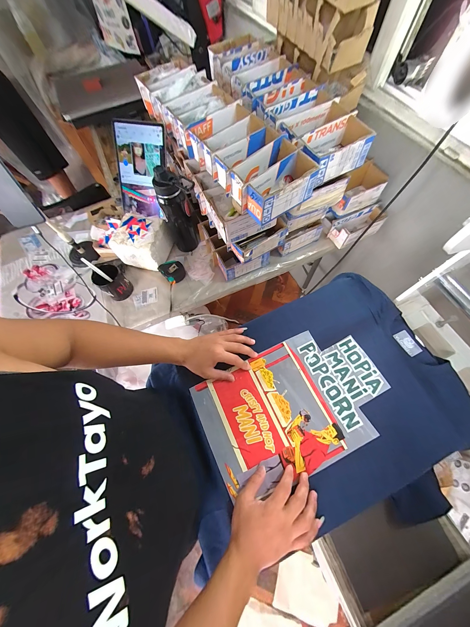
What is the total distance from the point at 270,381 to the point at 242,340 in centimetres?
11.0

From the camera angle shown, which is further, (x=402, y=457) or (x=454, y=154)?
(x=454, y=154)

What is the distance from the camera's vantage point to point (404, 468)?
0.413m

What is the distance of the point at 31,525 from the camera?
0.153m

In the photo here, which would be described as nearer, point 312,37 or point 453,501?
point 312,37

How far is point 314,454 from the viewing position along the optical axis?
42.7 centimetres

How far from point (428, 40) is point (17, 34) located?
8.192ft

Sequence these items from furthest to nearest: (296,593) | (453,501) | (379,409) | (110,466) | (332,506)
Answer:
1. (296,593)
2. (453,501)
3. (379,409)
4. (332,506)
5. (110,466)

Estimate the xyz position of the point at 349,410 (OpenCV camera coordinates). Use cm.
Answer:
(23.8, 20.3, 45.4)

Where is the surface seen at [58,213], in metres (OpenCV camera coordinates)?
(-0.751, -0.427, 0.927)

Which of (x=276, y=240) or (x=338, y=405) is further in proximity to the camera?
(x=276, y=240)

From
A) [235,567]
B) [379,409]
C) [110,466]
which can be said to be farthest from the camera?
[379,409]

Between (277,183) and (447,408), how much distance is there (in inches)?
24.41

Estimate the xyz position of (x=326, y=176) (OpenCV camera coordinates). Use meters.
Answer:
(0.230, -0.343, 0.547)

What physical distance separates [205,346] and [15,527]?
33.6 cm

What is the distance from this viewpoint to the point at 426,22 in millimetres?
619

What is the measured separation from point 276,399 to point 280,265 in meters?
0.468

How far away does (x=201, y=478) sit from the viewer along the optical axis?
1.359ft

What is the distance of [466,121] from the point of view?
0.802m

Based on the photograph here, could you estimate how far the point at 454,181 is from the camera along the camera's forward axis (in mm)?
556

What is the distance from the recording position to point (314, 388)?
18.68 inches

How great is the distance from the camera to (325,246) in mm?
779

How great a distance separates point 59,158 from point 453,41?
2189 mm
